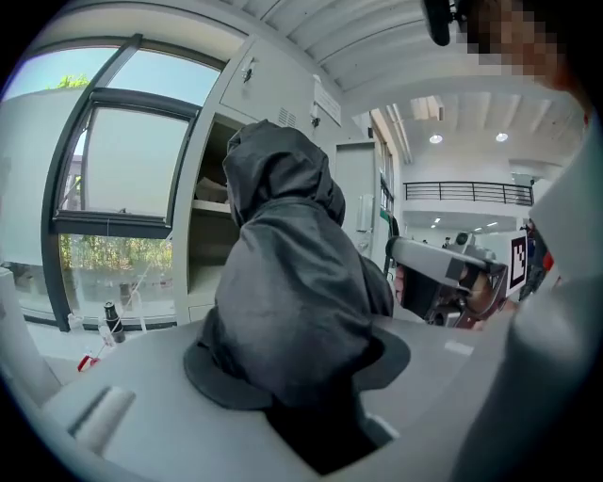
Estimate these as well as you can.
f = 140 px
Can you tell how far the spot at (215, 124) is from the camera, in millimetres?
274

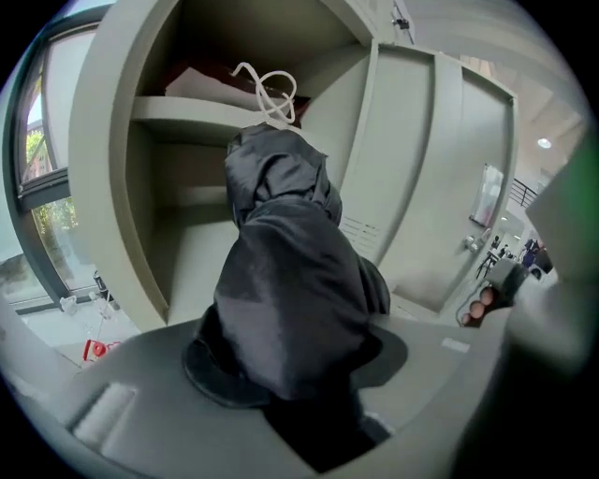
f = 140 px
Can you tell how far the spot at (416, 185) is from the camera, in millimetres?
155

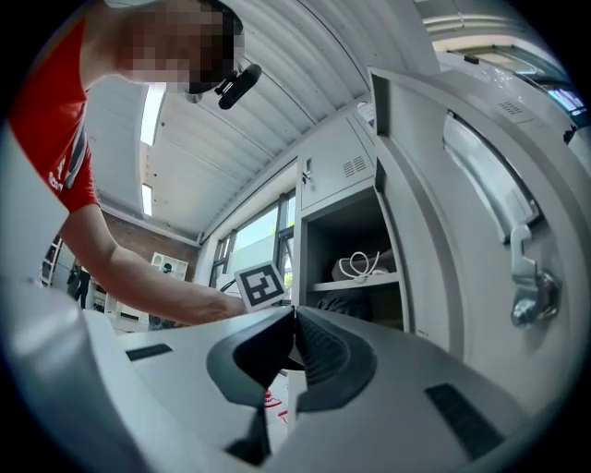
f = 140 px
Can you tell how far the umbrella near (343, 304) is from the camera, in millimetres?
237

